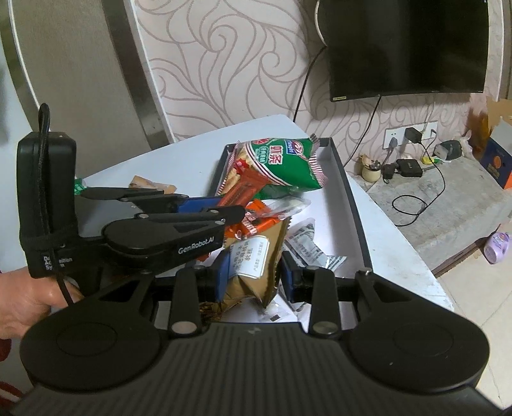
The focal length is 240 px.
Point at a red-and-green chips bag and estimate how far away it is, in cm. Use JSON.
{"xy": [292, 169], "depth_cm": 27.5}
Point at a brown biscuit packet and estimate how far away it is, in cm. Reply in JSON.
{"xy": [255, 279], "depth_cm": 11.5}
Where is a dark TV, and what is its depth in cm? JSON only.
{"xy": [384, 46], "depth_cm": 49.1}
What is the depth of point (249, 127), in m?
0.511
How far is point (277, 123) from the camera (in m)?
0.505
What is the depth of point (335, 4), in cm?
40.6
